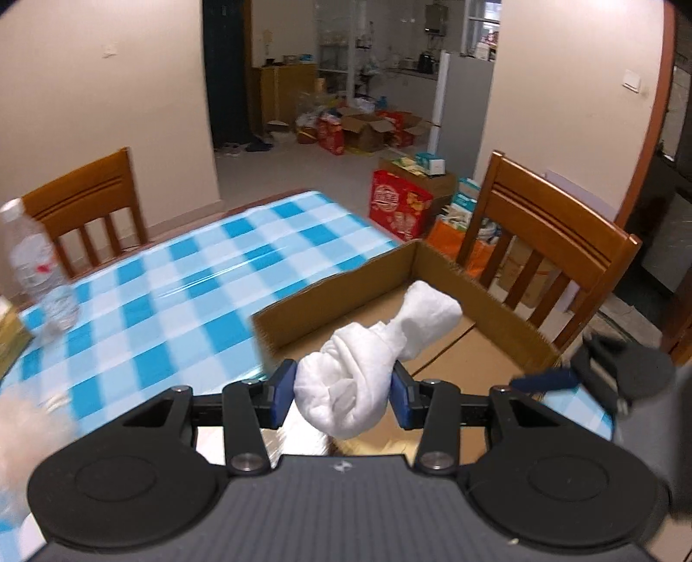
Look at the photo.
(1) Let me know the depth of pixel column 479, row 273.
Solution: 5 ft
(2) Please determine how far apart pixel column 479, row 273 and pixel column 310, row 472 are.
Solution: 5 ft
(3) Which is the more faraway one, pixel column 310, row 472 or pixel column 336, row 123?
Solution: Pixel column 336, row 123
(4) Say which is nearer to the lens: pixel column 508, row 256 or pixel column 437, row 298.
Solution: Pixel column 437, row 298
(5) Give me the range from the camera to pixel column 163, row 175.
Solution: 5 ft
